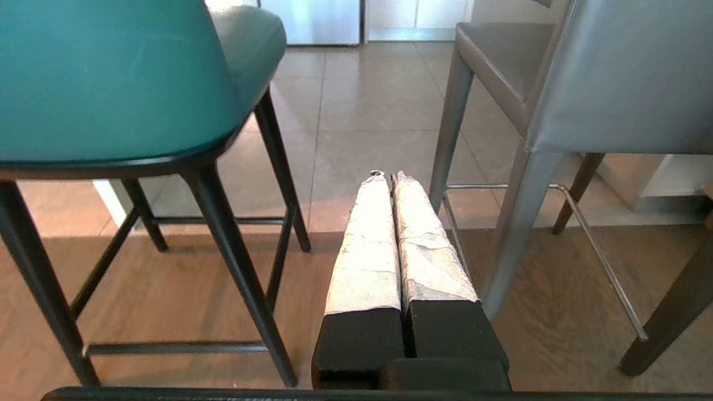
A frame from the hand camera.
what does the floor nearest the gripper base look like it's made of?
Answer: wood or wood-look planks
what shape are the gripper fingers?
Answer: They are long, straight and narrow, tapering toward the tips.
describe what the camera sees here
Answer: A gripper with two pale-wrapped fingers points between a teal stool and a grey stool, over a floor that changes from wood to tile.
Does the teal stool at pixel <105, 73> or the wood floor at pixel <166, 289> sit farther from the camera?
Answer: The wood floor is the more distant one.
